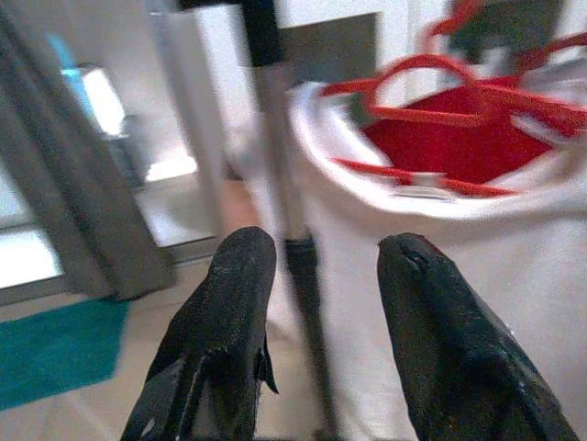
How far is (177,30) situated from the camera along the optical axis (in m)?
0.915

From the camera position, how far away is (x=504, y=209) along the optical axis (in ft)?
0.749

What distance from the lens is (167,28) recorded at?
0.920 meters

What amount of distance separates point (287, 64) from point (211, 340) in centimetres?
17.9

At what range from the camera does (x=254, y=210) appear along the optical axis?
1.221 feet

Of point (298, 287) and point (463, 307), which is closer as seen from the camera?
point (463, 307)

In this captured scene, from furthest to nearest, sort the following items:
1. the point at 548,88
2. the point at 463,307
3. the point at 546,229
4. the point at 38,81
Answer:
the point at 38,81 → the point at 548,88 → the point at 546,229 → the point at 463,307

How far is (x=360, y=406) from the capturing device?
1.498ft

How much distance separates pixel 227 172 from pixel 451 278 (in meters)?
0.330

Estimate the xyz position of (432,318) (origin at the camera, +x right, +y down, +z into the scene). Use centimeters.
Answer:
(2.4, 1.8, 6.8)

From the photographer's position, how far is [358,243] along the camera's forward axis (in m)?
0.308

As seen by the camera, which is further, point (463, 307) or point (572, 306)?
point (572, 306)

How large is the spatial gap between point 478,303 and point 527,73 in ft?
0.929

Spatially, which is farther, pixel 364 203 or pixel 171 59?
pixel 171 59

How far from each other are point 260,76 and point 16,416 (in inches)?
46.45

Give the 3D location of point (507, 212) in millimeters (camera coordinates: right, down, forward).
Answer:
(128, -5, 227)

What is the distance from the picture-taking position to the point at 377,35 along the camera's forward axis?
668 mm

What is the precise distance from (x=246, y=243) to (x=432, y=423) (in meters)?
0.052

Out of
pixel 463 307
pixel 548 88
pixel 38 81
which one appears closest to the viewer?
pixel 463 307

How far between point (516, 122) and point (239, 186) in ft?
0.802

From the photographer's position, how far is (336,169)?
0.275 metres

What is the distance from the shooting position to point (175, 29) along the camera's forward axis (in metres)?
0.915

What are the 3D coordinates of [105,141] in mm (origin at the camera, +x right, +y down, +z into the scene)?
(-475, -196, 924)
